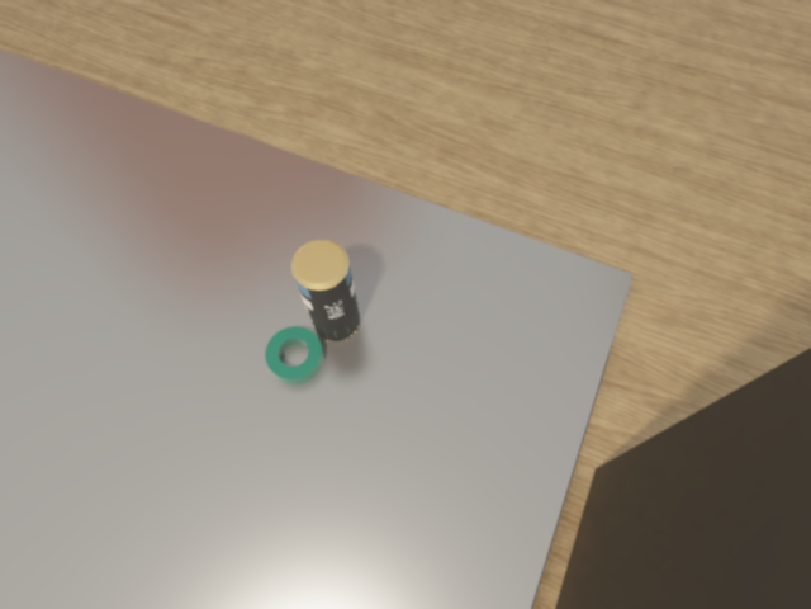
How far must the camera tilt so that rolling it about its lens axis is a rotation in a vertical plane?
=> 65 deg
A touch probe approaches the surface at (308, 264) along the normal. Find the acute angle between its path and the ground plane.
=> 90 deg
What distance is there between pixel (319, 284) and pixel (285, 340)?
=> 0.13 meters
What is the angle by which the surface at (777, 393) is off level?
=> 90 deg
